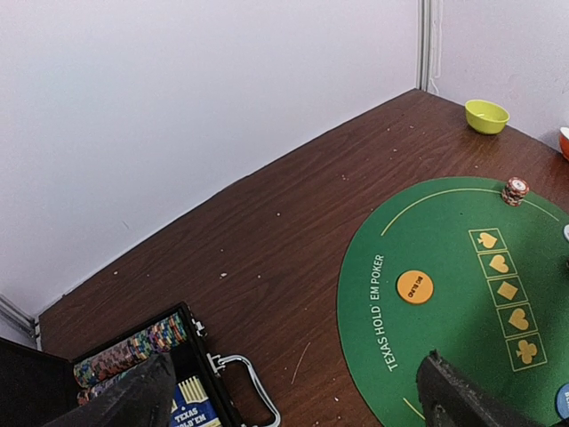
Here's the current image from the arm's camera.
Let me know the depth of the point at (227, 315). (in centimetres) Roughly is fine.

38 cm

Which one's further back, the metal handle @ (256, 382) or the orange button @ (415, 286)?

The orange button

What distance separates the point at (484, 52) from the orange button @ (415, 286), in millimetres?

665 mm

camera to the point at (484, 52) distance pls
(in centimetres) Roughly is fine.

59 cm

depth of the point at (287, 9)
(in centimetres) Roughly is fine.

45 cm

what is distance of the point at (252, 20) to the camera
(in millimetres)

433 mm

